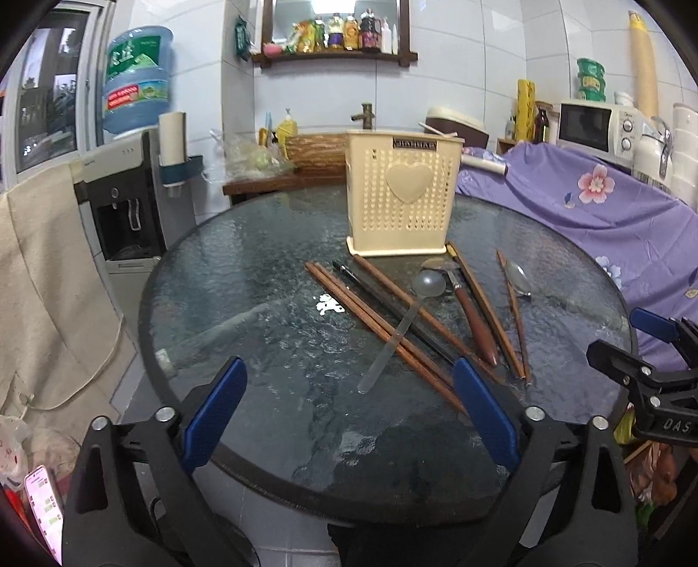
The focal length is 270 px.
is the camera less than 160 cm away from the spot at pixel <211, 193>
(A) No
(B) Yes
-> (B)
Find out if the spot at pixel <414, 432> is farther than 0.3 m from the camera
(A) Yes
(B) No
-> (B)
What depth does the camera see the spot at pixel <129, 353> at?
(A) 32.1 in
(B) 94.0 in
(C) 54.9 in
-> (A)
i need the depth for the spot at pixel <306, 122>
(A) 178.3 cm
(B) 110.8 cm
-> (B)
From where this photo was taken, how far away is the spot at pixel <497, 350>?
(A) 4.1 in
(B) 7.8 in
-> (B)
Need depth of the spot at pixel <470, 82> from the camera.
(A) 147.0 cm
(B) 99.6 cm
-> (B)
